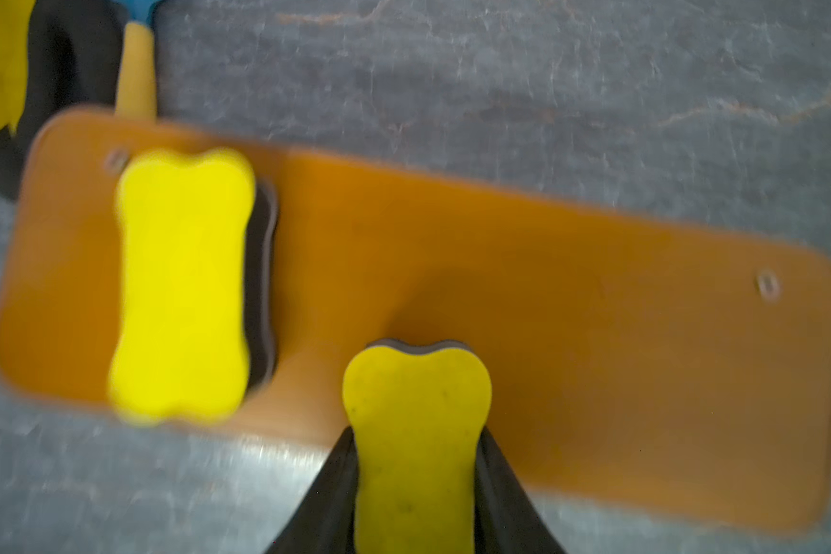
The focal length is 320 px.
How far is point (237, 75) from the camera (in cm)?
26.5
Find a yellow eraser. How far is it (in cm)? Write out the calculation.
Location: (184, 199)
Endpoints: (121, 285), (243, 289)
Apparent span = √((243 − 121)² + (289 − 285)²) = 122 px
Real span ≈ 3.6 cm
Distance from the camera = focal length × real span / apparent span = 320 × 3.6 / 122 = 9.4 cm
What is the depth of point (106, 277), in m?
0.113
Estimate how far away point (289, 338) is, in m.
0.112
